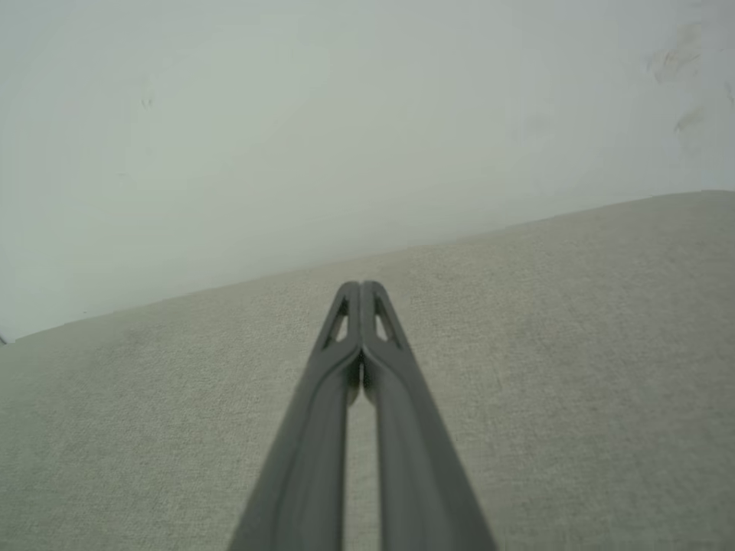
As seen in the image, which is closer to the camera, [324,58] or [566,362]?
[566,362]

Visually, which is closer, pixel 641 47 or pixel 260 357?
pixel 260 357

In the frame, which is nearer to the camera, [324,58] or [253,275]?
[324,58]

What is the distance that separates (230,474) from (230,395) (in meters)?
0.07

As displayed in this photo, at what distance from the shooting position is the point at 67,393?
1.192ft

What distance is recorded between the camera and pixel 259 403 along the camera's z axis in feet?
0.93

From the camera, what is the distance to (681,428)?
0.634 feet

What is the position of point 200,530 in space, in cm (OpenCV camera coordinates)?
(-9.6, 14.7, 21.0)

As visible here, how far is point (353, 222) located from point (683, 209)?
42.6 centimetres

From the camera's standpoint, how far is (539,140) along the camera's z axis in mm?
547

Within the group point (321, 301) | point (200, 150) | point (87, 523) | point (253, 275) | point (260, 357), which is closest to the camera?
point (87, 523)

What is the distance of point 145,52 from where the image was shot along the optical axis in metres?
0.51

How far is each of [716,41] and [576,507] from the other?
0.62m

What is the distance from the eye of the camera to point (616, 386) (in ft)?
0.73

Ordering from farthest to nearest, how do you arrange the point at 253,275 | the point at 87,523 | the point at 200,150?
1. the point at 253,275
2. the point at 200,150
3. the point at 87,523

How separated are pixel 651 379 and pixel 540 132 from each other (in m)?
0.42

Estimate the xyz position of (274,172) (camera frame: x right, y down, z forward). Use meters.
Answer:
(-0.149, -0.165, 0.593)

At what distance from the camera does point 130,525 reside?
0.22m

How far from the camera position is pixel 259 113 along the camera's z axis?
0.55 metres

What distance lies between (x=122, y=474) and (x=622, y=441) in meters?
0.32

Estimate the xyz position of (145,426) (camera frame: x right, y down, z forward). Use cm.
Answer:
(-17.7, 12.1, 29.2)

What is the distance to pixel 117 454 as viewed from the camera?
0.898 ft

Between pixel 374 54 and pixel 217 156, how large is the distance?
283mm
